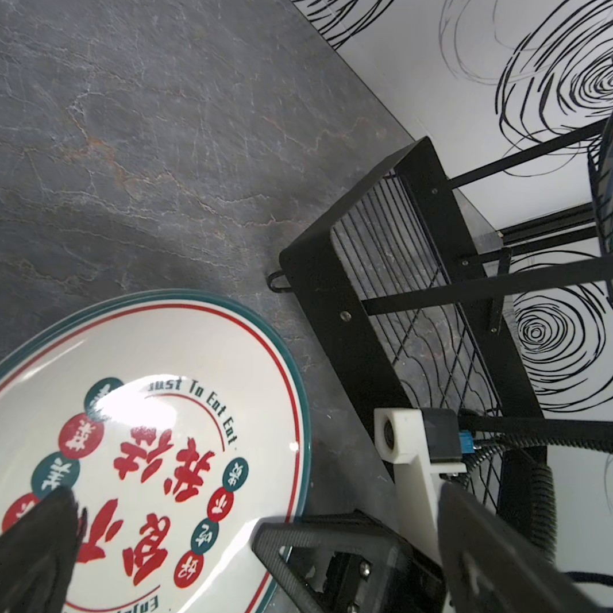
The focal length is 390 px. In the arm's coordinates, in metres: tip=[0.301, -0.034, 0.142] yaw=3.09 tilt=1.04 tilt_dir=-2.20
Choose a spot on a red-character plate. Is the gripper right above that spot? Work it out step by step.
Red-character plate: pixel (146, 407)
Going straight down, the gripper lands at: (94, 466)
Gap right in the picture: about 0.019 m
Gap up in the picture: about 0.023 m
Picture right, in the arm's axes = (cos(yaw), sin(yaw)) = (cos(3.09), sin(3.09)) = (-0.999, 0.052)
Picture up, in the arm's axes = (-sin(yaw), cos(yaw)) = (-0.052, -0.999)
Move = gap right * picture right + gap up * picture up = 0.019 * (-0.999, 0.052) + 0.023 * (-0.052, -0.999) = (-0.020, -0.022) m
Target = tip + move = (0.301, -0.034) + (-0.020, -0.022) = (0.281, -0.056) m
Distance to move = sqrt((-0.020)^2 + (-0.022)^2) = 0.030 m
Lined up (within 0.02 m)? 0.030 >= 0.02, so no
